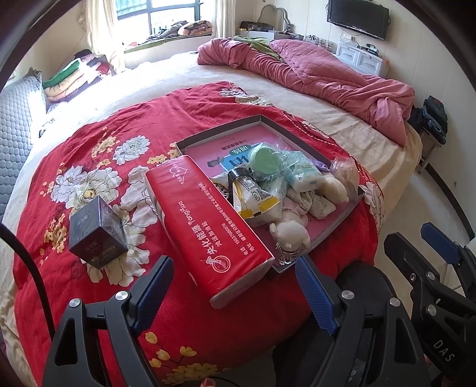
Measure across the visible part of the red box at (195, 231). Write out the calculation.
Actual span ~ 7.1 cm
Edge pixels: (175, 247), (231, 205)
Apparent span = sqrt((231 - 175)**2 + (247 - 205)**2) = 70 px
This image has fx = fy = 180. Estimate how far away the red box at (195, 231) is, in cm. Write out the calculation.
Distance = focal length * actual span / apparent span = 180 * 7.1 / 70 = 18.3 cm
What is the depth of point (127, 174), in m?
0.324
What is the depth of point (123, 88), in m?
0.739
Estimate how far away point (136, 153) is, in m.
0.371
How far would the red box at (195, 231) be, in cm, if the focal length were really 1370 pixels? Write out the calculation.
Distance = focal length * actual span / apparent span = 1370 * 7.1 / 70 = 139.0 cm
